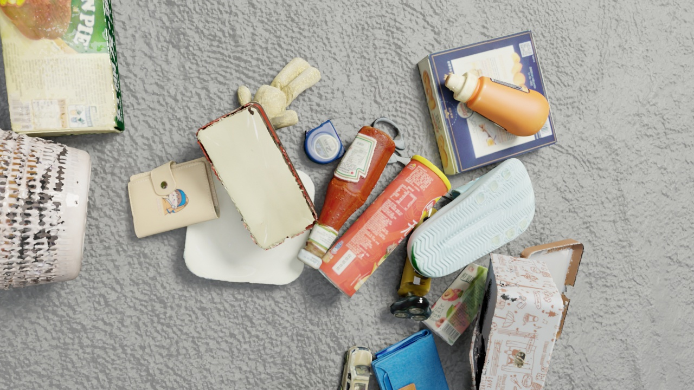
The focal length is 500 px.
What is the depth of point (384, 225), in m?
0.663
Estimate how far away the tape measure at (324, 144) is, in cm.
70.4
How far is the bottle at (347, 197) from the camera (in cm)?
67.8
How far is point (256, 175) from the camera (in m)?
0.568
